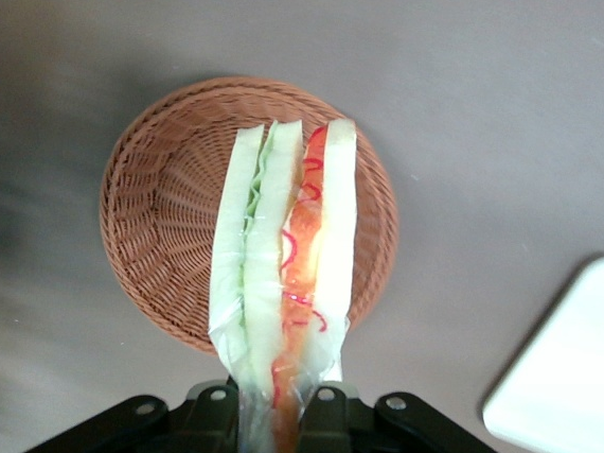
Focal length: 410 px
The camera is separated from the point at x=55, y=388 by 0.56 m.
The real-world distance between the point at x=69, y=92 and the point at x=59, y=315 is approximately 0.27 m.
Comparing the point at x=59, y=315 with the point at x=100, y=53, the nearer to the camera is the point at x=100, y=53.
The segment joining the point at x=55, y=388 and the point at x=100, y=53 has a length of 0.44 m.
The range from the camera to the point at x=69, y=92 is 0.42 m.
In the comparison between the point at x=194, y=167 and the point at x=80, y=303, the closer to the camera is the point at x=194, y=167.
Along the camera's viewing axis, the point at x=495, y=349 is 0.49 m out.
